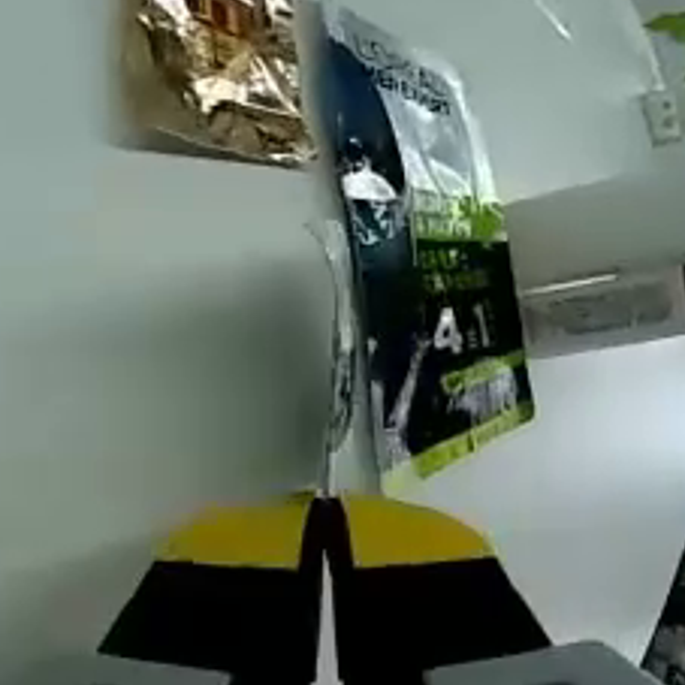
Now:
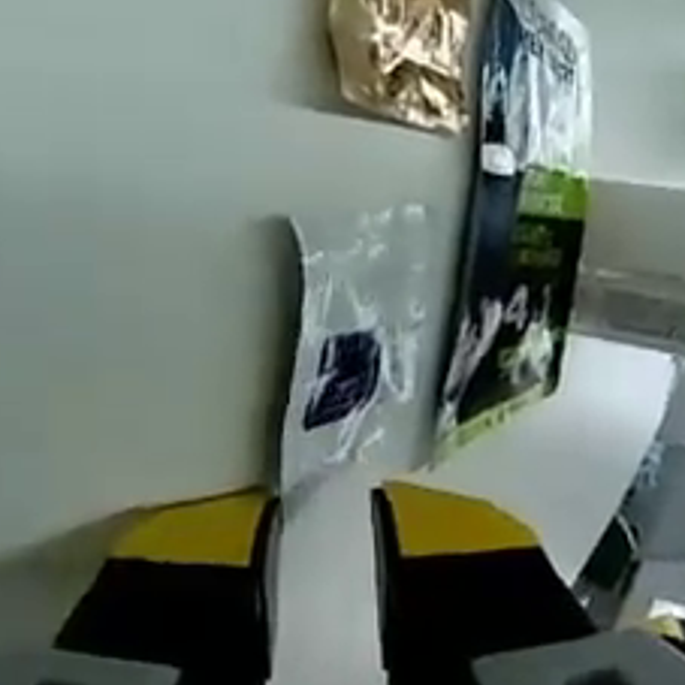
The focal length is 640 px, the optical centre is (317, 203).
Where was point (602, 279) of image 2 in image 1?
[545, 294]
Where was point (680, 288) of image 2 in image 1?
[625, 274]
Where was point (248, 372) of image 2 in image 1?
[129, 407]
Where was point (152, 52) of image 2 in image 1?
out of view
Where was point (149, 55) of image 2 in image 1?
out of view
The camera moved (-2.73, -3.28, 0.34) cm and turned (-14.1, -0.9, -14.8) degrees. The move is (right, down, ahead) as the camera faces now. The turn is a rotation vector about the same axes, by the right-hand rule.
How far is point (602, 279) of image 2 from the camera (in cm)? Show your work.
Match in image 1: (545, 294)
Lens distortion: too large to triangulate
Depth by eye ≈ 25.2 cm
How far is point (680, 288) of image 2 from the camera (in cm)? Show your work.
Match in image 1: (625, 274)
Lens distortion: too large to triangulate
Depth by eye ≈ 23.0 cm
